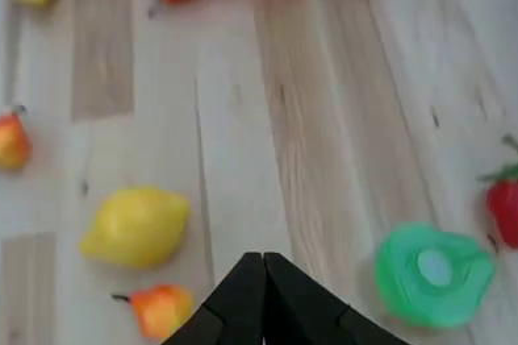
Let's figure out how wide the green slice seen at 434,271 is.
Answer:
~5.2 centimetres
The lemon seen at 136,227 — depth?
Answer:
~21.6 centimetres
